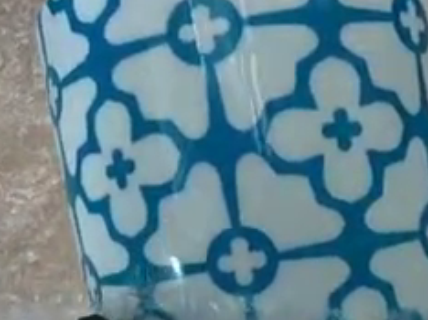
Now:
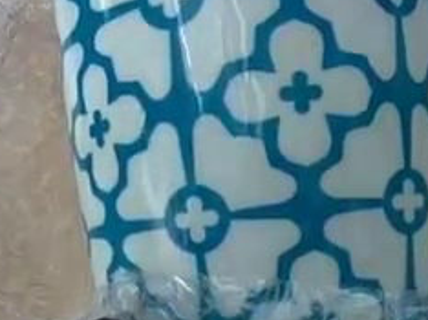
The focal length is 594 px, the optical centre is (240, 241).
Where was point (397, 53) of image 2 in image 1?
moved
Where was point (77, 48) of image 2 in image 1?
moved
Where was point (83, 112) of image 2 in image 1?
moved
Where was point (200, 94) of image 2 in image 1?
moved
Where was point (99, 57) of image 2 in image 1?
moved
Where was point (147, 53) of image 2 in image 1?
moved
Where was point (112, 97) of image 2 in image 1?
moved
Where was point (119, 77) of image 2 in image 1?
moved
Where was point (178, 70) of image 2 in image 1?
moved
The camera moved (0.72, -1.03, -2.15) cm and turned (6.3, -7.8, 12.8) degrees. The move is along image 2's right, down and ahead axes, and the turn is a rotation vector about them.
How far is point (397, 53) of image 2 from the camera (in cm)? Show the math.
Match in image 1: it moved, so can't triangulate
Depth ~ 8.5 cm
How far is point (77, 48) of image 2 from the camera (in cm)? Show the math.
Match in image 1: it moved, so can't triangulate
Depth ~ 9.5 cm
